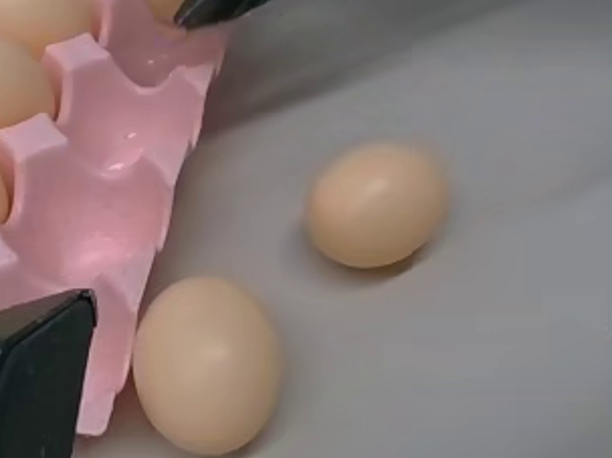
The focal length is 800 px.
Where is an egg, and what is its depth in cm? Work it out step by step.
Location: (209, 354)
Opposite edges: (208, 277), (208, 454)
Size in pixels = 454 − 277 = 177 px
Physical size ≈ 4.5 cm
Depth = focal length × physical size ÷ size in pixels = 800 × 4.5 ÷ 177 = 20.3 cm
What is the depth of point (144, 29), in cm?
28.0
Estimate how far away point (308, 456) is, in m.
0.206
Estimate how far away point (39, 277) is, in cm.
21.5
